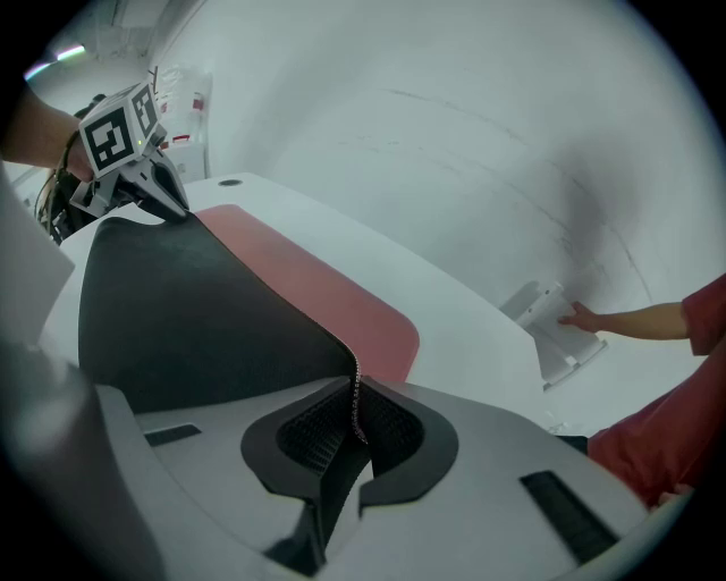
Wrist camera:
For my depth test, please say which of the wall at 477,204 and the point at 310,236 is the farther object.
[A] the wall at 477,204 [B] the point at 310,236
[A] the wall at 477,204

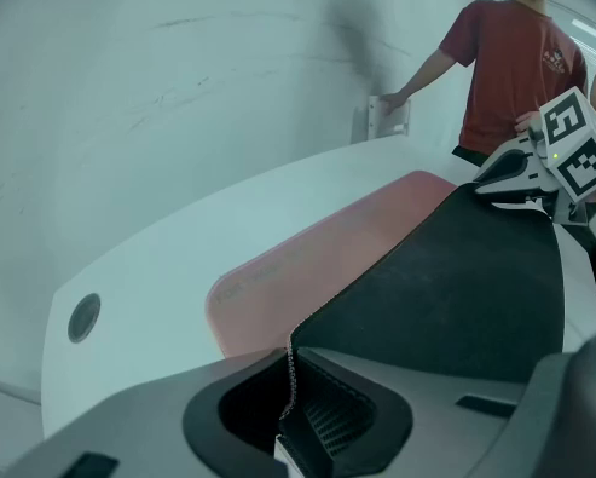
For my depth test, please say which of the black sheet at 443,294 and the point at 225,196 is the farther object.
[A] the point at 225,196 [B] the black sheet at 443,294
[A] the point at 225,196

